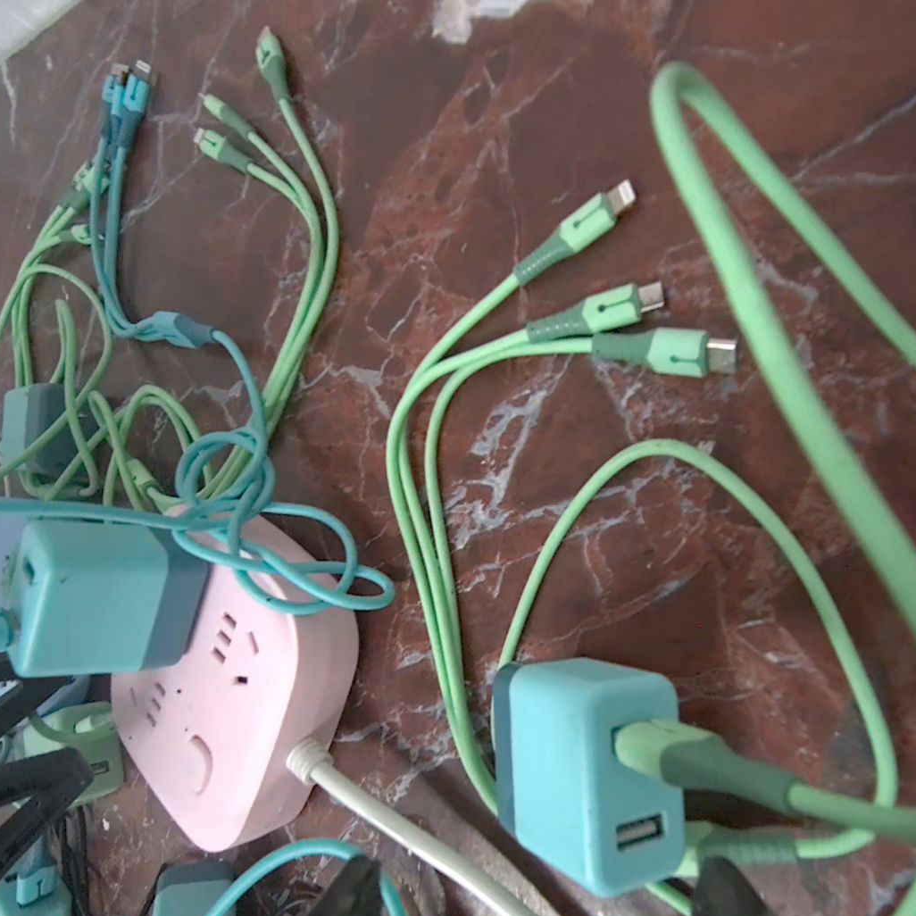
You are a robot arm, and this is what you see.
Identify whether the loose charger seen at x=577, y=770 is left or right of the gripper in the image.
Right
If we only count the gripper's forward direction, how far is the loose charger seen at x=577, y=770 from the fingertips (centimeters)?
Roughly 2.9 cm
